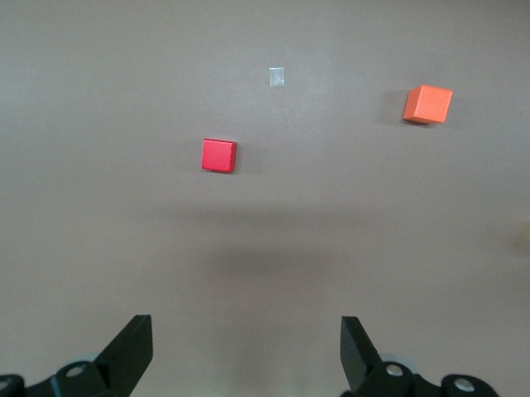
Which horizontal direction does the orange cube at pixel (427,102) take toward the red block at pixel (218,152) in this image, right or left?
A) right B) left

B) left

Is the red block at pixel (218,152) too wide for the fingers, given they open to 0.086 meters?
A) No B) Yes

A) No

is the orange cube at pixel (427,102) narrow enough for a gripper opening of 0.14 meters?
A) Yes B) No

A) Yes

